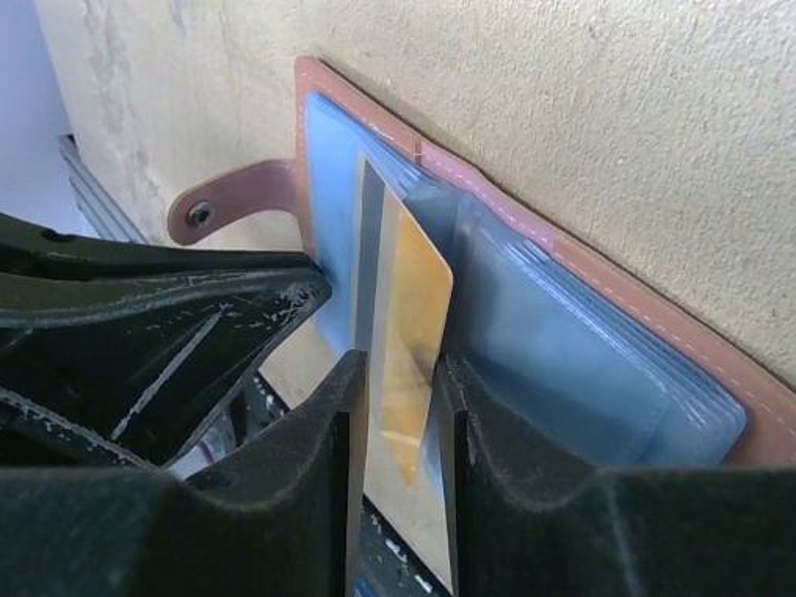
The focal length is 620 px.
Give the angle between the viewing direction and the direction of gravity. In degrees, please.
60°
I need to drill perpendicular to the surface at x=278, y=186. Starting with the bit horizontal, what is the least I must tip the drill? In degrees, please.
9°
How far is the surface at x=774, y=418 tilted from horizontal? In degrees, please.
12°
